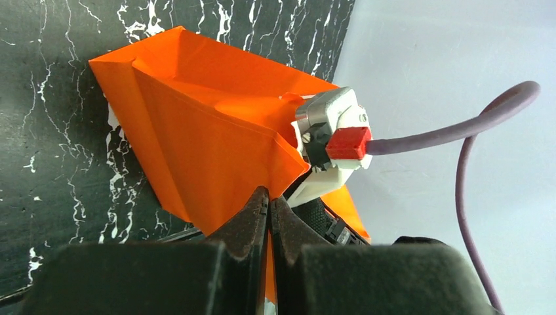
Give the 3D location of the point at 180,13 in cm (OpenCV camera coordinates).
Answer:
(-10.4, -16.5, 31.6)

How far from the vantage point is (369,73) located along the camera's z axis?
702 millimetres

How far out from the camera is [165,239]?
0.418 metres

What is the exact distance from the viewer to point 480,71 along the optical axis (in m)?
0.579

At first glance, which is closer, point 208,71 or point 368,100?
point 208,71

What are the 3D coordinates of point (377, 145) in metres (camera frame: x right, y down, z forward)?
(0.051, -0.007, 0.138)

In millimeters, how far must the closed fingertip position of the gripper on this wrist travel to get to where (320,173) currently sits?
37

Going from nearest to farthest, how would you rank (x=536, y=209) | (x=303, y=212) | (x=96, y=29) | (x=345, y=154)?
(x=345, y=154) → (x=303, y=212) → (x=96, y=29) → (x=536, y=209)

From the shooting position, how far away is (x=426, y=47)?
0.629 meters

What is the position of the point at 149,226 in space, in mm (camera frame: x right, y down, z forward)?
(-168, 90, 384)

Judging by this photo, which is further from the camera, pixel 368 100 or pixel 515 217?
pixel 368 100

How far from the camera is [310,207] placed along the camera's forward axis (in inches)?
8.38

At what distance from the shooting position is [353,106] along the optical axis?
169 millimetres

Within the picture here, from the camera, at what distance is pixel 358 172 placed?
28.83 inches

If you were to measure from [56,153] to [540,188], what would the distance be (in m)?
0.771

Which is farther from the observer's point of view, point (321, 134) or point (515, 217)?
point (515, 217)

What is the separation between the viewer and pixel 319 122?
0.508ft

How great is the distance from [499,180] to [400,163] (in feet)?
0.628

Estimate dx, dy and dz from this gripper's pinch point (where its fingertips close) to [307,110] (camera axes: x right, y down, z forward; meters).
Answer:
(0.022, -0.045, 0.009)

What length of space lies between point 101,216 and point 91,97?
0.447 feet

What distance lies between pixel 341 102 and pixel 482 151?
0.581m

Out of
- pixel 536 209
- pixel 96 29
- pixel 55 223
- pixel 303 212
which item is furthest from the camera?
pixel 536 209

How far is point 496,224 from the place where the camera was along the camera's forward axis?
22.72 inches

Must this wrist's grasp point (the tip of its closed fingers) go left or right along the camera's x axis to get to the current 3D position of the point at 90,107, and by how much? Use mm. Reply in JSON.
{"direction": "left", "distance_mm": 175}

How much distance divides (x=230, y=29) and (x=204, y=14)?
4.8cm

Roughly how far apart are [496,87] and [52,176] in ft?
2.446

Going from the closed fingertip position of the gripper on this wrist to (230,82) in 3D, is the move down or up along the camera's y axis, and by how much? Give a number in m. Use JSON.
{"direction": "up", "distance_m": 0.091}
